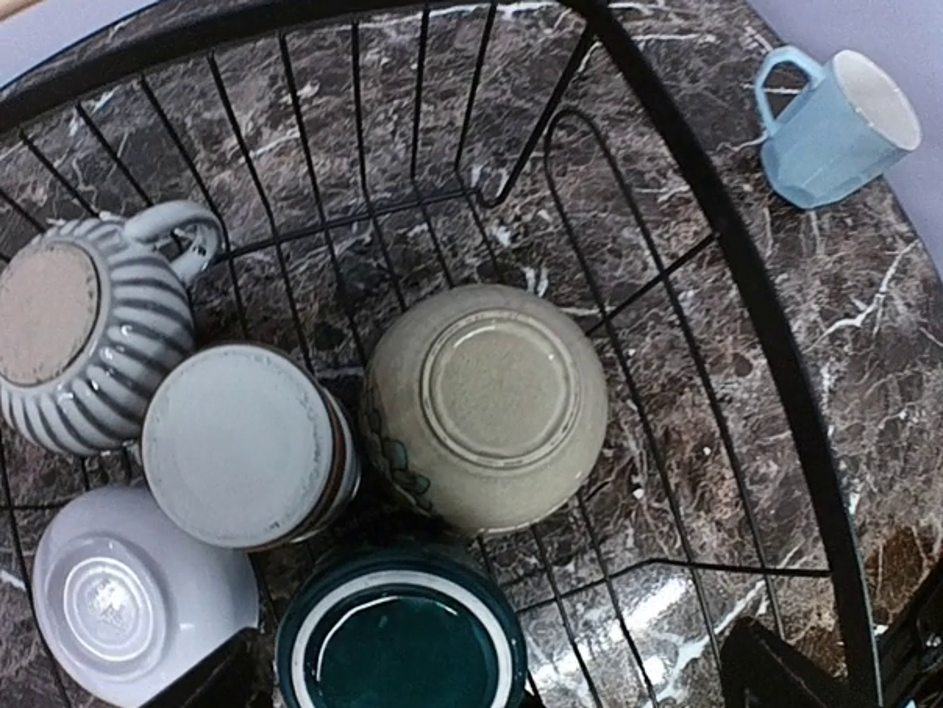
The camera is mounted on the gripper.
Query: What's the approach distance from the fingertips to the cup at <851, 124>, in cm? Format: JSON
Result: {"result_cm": 23.1}
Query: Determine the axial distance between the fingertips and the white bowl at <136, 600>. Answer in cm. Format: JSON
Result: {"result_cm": 4.9}
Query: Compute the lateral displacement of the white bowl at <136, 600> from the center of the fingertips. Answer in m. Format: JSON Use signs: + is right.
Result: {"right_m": -0.135}
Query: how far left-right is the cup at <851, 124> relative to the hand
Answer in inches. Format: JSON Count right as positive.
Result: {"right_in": 8.7}
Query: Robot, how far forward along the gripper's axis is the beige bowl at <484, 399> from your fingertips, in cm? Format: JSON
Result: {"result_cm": 10.9}
